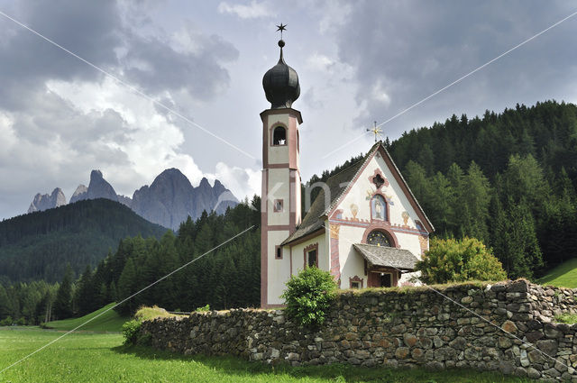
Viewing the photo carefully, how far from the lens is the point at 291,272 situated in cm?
2989

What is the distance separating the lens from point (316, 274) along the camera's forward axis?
14.8 meters

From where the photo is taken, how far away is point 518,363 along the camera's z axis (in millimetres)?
10508

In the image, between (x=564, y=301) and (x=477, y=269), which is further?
(x=477, y=269)

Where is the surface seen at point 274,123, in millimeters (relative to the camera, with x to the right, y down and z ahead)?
(-1049, -5075, 33469)

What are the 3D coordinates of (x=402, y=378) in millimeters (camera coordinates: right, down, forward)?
(2955, 4859, 11555)

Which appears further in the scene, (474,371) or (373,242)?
(373,242)

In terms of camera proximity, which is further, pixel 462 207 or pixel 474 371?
pixel 462 207

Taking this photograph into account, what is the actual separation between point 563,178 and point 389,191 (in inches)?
2387

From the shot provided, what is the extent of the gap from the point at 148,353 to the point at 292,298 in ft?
25.4

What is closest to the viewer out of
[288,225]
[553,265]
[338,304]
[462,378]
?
[462,378]

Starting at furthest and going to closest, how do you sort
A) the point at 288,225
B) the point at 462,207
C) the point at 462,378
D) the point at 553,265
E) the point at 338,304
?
the point at 462,207, the point at 553,265, the point at 288,225, the point at 338,304, the point at 462,378

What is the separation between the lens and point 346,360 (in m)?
13.2

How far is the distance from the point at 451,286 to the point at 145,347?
14.3 metres

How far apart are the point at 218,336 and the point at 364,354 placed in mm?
5758

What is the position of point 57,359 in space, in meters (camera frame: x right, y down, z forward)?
(-8.73, 6.33, 16.83)

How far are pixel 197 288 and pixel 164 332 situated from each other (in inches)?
2327

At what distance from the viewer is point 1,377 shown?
41.4 ft

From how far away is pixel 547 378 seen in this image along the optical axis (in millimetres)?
10023

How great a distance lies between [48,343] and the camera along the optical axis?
2633 cm

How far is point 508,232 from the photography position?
56375 mm

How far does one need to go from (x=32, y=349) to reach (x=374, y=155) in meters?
21.5

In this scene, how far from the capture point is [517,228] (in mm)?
55781
